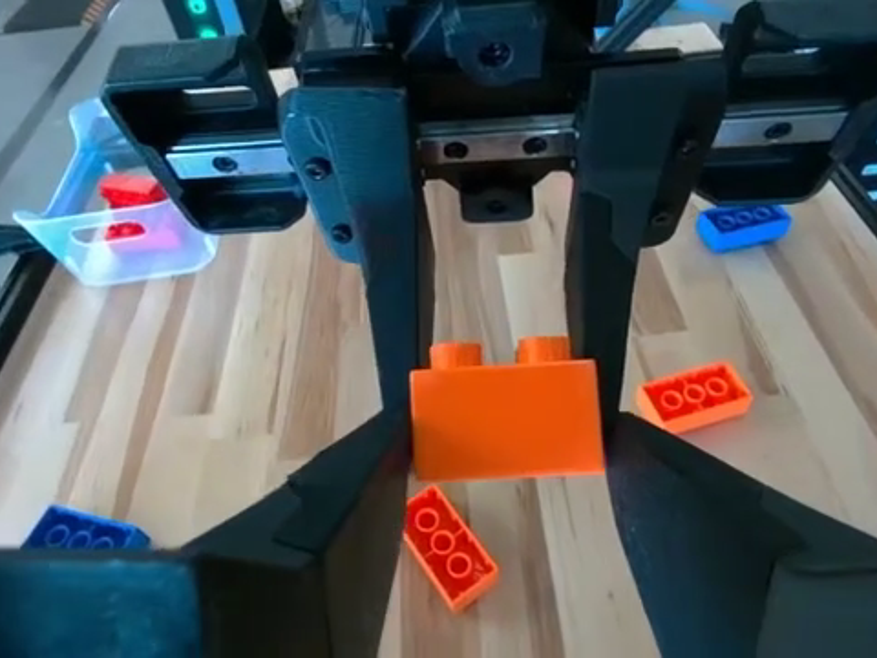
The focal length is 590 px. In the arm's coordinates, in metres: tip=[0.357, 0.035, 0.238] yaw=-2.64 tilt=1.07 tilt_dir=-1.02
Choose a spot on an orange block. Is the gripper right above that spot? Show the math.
Orange block: pixel (505, 415)
Where the gripper would land: (517, 437)
Error right in the image ≈ -0.002 m
Error up in the image ≈ 0.001 m
Image right, in the arm's axes = (cos(yaw), sin(yaw)) = (cos(-2.64), sin(-2.64)) = (-0.877, -0.481)
Image up, in the arm's axes = (-sin(yaw), cos(yaw)) = (0.481, -0.877)
Move = error right × image right + error up × image up = -0.002 × (-0.877, -0.481) + 0.001 × (0.481, -0.877) = (0.002, 0.000) m
Goal = tip + move = (0.357, 0.035) + (0.002, 0.000) = (0.359, 0.035) m
Length of the move = √(0.002² + 0.000²) = 0.002 m
Lined up (within 0.02 m)? 0.002 < 0.02, so yes
